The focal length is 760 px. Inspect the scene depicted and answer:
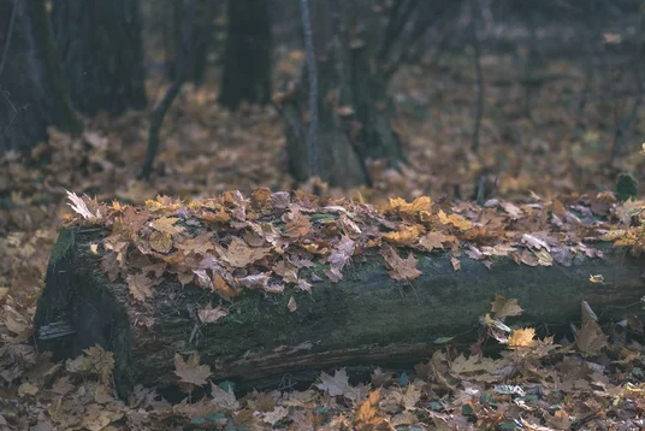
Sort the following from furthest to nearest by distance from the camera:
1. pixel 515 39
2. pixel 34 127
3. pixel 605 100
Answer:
pixel 515 39 > pixel 605 100 > pixel 34 127

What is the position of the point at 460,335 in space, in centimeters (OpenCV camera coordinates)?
(71, 62, 393)

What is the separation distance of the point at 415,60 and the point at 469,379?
9.71 metres

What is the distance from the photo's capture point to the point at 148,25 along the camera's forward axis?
17.3m

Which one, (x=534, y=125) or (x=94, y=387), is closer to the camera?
(x=94, y=387)

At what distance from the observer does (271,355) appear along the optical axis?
11.8 feet

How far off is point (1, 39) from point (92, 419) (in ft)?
13.9

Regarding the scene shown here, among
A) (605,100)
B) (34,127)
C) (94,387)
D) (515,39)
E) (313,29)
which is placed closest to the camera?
(94,387)

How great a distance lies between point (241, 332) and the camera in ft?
11.6

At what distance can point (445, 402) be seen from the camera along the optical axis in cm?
365

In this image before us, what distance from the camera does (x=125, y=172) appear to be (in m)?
7.01

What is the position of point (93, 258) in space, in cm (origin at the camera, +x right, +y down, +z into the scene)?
(-109, 20, 362)

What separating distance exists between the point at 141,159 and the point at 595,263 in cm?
468

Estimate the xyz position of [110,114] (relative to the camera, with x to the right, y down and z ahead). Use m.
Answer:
(-2.37, -1.12, 8.49)

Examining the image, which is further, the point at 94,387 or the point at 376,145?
the point at 376,145

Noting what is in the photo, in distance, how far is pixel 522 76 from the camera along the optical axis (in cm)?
1336

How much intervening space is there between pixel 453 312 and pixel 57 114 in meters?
4.44

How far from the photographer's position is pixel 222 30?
13576mm

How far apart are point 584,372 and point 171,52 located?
9418mm

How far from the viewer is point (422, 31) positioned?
1082cm

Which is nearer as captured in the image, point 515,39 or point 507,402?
point 507,402

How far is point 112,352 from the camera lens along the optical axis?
352cm

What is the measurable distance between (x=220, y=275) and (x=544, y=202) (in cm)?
243
